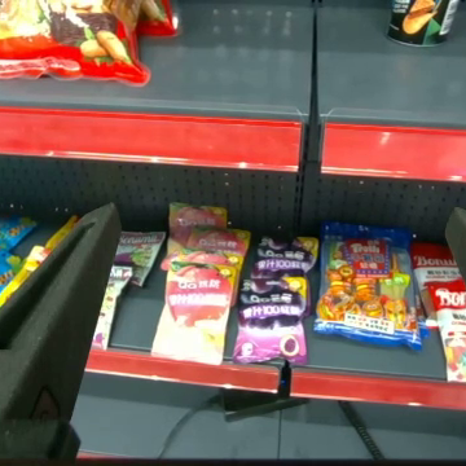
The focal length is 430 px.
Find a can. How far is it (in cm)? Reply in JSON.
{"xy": [408, 27], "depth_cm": 44.4}
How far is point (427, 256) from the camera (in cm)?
74.6
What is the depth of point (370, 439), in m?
0.905
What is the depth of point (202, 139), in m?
0.350
